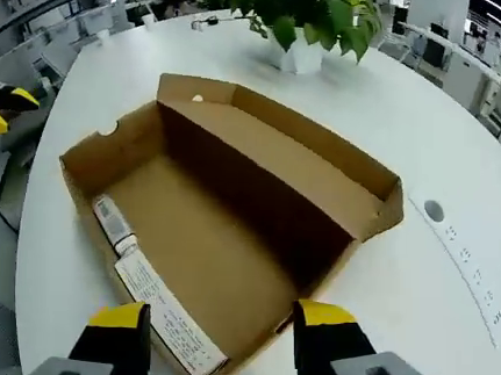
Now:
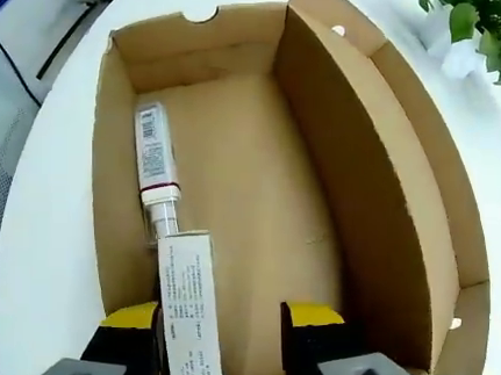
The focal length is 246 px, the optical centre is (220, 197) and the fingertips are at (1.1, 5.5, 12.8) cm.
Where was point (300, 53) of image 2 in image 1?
[179, 128]
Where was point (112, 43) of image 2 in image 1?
[63, 164]
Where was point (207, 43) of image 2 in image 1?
[120, 145]
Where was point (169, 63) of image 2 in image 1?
[102, 168]
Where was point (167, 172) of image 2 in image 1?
[126, 229]
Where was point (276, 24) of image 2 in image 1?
[155, 116]
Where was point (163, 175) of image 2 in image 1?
[124, 232]
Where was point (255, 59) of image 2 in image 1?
[153, 143]
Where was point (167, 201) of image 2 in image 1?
[132, 244]
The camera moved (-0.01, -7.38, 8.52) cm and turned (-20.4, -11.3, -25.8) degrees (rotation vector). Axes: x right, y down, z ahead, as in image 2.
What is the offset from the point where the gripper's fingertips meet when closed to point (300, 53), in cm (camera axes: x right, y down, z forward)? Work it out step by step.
Same point in image 1: (179, 128)
Lens distortion: too large to triangulate
Depth by eye ~ 16.9 cm
Right of the camera ~ 6.5 cm
Down from the camera ~ -11.8 cm
From the fingertips = (right, down, depth) - fingertips = (6.5, -11.8, 16.9) - (1.1, 5.5, 12.8) = (5.4, -17.3, 4.1) cm
Between the fingers? no
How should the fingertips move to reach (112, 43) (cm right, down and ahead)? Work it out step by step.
Same point in image 1: (63, 164)
Lens distortion: too large to triangulate
Depth by eye ~ 15.0 cm
Right of the camera ~ -8.5 cm
Down from the camera ~ -12.1 cm
From the fingertips = (right, down, depth) - fingertips = (-8.5, -12.1, 15.0) - (1.1, 5.5, 12.8) = (-9.6, -17.6, 2.2) cm
Between the fingers? no
